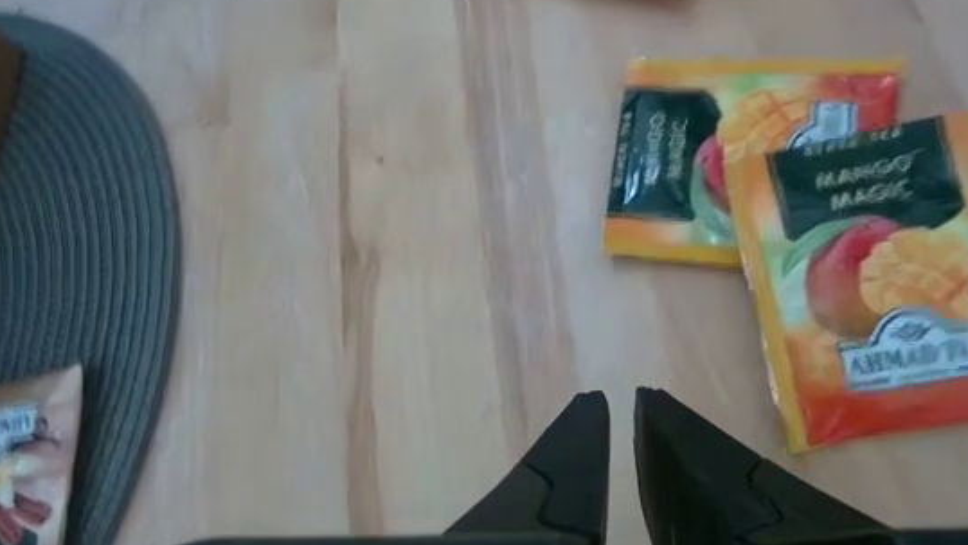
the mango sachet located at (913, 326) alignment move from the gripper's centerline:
Right: 7.2 cm, then up: 0.4 cm
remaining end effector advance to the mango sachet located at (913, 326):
2.9 cm
